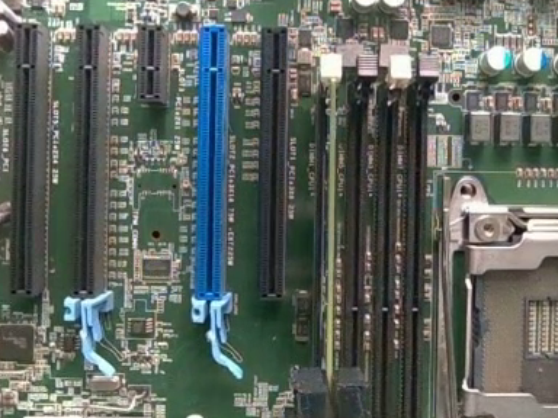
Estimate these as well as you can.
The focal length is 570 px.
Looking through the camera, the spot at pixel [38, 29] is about 19 centimetres away.
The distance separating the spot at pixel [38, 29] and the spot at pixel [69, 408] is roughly 13 centimetres.
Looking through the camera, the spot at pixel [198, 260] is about 20 centimetres away.
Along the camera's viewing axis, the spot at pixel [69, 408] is 21 centimetres out.
